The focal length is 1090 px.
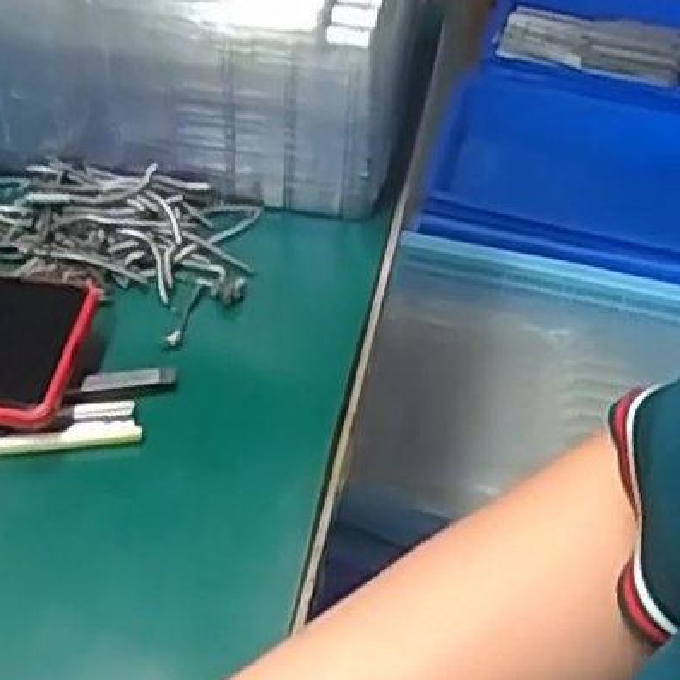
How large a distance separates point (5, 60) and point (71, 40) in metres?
0.036

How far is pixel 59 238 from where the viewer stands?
19.43 inches

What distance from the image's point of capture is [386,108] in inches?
19.16

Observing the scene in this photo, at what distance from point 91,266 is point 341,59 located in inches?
5.65

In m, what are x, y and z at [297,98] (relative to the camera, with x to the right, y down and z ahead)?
(-0.019, -0.106, 0.481)

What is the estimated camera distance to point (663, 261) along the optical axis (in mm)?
1324

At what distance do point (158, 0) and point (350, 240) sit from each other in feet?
0.475

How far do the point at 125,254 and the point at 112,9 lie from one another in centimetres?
10.7

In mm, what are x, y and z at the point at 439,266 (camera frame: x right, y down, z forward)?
(80, -60, 902)

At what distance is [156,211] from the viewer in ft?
1.665

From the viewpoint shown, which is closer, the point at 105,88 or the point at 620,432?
the point at 620,432

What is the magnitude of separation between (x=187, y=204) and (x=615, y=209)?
1199 millimetres

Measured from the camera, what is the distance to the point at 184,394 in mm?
456

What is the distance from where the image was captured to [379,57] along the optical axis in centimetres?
47.6

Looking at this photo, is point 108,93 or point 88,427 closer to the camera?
point 88,427

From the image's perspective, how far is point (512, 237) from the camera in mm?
1338

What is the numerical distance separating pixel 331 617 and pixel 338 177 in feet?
0.792

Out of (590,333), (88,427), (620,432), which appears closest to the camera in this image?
(620,432)

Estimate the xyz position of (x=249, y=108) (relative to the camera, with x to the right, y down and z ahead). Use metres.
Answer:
(-0.041, -0.103, 0.490)

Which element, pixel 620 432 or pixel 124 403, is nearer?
pixel 620 432

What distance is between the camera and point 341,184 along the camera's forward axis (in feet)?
1.705

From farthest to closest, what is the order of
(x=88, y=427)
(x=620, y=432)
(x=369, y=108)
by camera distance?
(x=369, y=108) → (x=88, y=427) → (x=620, y=432)

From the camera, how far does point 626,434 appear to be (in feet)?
1.153
